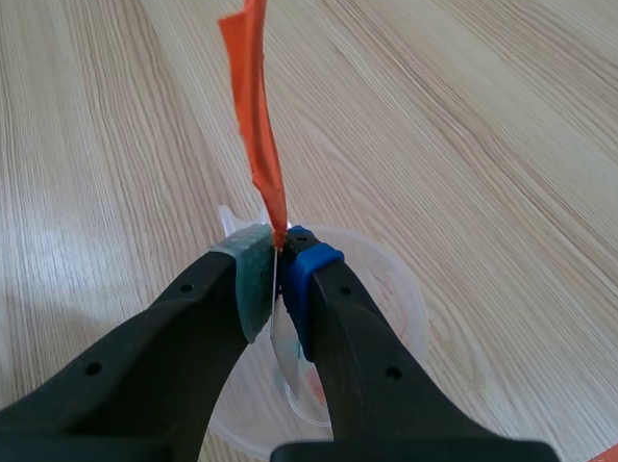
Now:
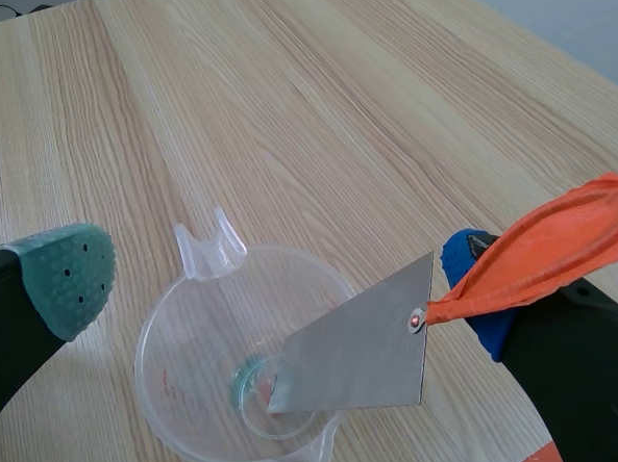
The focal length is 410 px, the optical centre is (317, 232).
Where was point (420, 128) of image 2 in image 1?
[475, 94]
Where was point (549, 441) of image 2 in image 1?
[617, 443]
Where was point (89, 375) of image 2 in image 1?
hidden
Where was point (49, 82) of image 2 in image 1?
[79, 46]
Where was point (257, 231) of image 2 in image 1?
[300, 207]
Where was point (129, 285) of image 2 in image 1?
[170, 263]
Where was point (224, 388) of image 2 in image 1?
[269, 372]
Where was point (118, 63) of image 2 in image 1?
[148, 25]
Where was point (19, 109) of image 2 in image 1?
[51, 76]
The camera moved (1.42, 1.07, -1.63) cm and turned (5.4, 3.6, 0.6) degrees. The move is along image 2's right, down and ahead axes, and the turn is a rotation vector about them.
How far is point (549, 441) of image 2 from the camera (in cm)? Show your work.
In image 1: (617, 443)
Lens distortion: small
With the camera's turn undone = (617, 443) rotated by (-5.4, -3.6, -0.6) degrees = (596, 481)
Shift in x = 596 - 549 = 47 px
Pixels from centre = 596 - 317 = 279 px
Depth = (focal length * move right - pixels from centre * move ahead) / shift = (410 * 1.42 - 279 * (-1.63)) / 47 = (582.2 - (-454.77)) / 47 = 1036.97 / 47 = 22.1 cm
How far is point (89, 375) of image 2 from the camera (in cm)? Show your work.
In image 1: hidden, so can't triangulate
Depth ~ 25.2 cm
